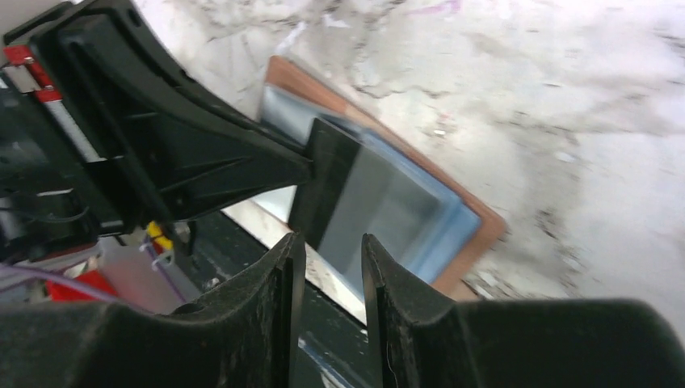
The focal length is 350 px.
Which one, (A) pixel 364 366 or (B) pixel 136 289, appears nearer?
(A) pixel 364 366

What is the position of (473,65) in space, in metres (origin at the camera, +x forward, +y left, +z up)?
(0.147, -0.054, 0.055)

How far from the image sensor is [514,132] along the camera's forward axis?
0.144 meters

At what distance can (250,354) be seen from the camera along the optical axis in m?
0.068

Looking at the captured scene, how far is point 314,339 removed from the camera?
283mm

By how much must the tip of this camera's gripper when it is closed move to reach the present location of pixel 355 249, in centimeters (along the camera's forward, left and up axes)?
(5.7, -1.1, -1.2)

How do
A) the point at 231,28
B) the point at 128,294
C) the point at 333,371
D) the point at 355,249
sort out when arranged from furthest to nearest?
1. the point at 128,294
2. the point at 333,371
3. the point at 231,28
4. the point at 355,249

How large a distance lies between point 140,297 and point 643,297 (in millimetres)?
651

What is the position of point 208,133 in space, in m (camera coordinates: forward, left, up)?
(0.167, 0.065, 0.030)

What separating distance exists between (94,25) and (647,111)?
0.650 ft

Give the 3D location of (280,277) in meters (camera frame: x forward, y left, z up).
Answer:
(0.096, 0.018, -0.022)

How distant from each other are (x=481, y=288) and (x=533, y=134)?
0.078 metres

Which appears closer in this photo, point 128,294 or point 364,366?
point 364,366

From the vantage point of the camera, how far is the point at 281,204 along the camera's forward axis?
237 mm

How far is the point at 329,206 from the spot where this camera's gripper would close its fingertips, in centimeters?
6.0

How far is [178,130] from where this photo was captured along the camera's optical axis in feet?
0.545

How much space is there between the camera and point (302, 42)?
8.02 inches

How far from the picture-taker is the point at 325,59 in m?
0.197

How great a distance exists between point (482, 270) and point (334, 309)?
0.404 feet

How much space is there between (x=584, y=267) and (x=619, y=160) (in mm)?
45

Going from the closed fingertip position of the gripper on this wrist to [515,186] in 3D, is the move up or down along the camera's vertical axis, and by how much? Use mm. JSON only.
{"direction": "up", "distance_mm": 23}

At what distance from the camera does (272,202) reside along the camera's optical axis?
0.244 meters

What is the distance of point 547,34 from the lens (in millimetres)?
127

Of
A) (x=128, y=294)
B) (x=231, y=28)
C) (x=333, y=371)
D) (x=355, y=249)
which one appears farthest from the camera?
(x=128, y=294)

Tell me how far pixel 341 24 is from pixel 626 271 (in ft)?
0.555

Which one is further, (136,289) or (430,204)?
(136,289)

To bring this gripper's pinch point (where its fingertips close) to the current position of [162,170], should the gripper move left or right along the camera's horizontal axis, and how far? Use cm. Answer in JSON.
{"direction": "left", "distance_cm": 8.6}
